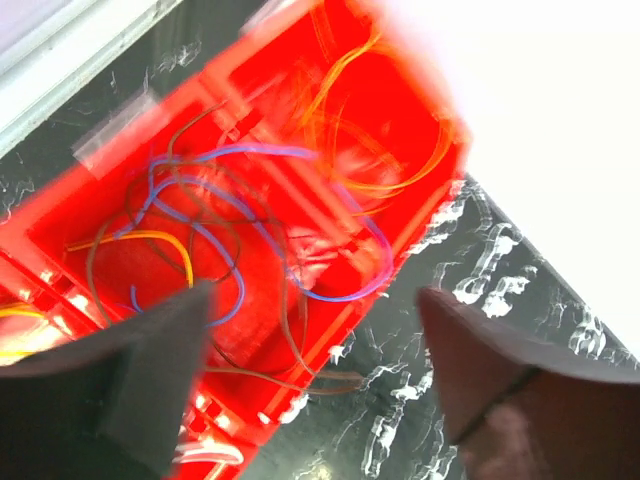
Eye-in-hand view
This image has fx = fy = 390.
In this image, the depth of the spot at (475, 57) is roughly 27.2 cm.
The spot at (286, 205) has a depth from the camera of 22.6 cm.
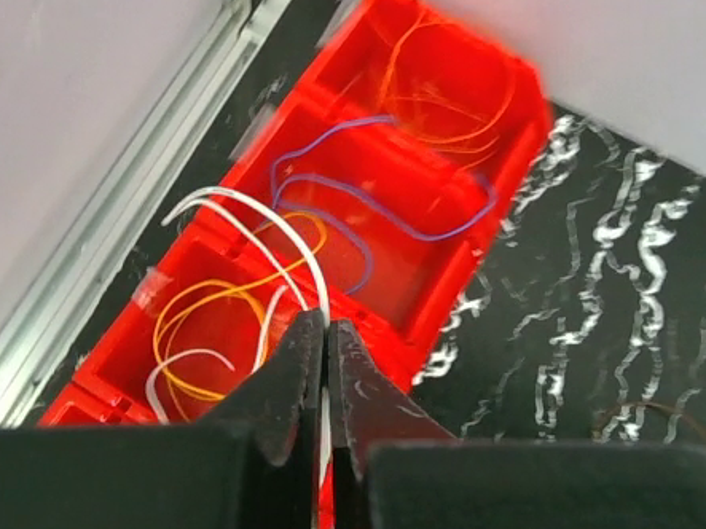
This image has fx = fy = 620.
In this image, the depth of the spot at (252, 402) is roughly 9.0 cm.
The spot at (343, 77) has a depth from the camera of 48.2 cm.
